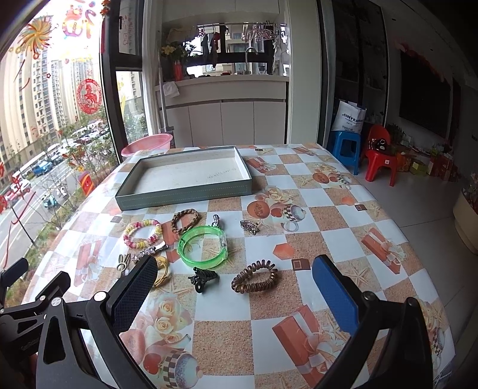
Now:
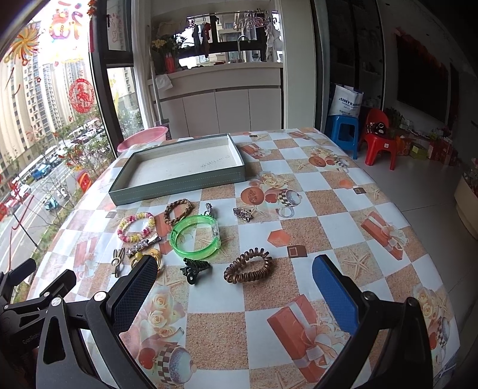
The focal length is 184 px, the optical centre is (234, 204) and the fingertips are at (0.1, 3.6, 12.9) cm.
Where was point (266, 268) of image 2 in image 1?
[272, 279]
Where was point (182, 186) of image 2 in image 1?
[189, 196]
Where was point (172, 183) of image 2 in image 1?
[179, 192]
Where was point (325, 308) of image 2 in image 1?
[327, 317]
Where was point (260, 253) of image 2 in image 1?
[266, 265]
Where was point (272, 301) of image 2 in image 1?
[277, 310]
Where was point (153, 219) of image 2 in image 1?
[160, 227]
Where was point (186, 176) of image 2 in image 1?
[194, 186]
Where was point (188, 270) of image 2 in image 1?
[196, 279]
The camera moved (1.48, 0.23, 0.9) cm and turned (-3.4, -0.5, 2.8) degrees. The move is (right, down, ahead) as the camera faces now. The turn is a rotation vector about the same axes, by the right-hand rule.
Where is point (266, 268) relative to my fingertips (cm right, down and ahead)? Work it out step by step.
Match in image 1: (272, 279)
Lens distortion: too large to triangulate
Depth by eye ≈ 20.4 cm
Right of the camera ≈ 3.8 cm
Down from the camera ≈ 7.5 cm
Offset = (right, down, depth) − fingertips = (3.8, 7.5, 20.4) − (0.1, 3.6, 12.9) = (3.7, 3.9, 7.5) cm
Between the fingers? no
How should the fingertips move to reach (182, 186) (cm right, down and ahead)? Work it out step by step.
Match in image 1: (189, 196)
Lens distortion: small
Corrected for the turn = (189, 196) rotated by (3.4, 0.5, -2.8) degrees = (190, 187)
Disparity in x = 190 − 182 = 8 px, too small to triangulate
Depth by eye ≈ 34.5 cm
Right of the camera ≈ -10.0 cm
Down from the camera ≈ -3.4 cm
Offset = (right, down, depth) − fingertips = (-10.0, -3.4, 34.5) − (0.1, 3.6, 12.9) = (-10.1, -7.0, 21.6) cm
Between the fingers? no
